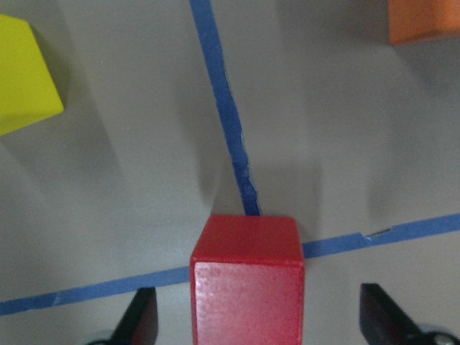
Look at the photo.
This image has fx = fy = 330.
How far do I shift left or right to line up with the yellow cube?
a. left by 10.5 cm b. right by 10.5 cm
a.
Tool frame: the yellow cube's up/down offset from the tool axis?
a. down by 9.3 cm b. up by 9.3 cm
b.
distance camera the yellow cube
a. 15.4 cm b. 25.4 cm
a.
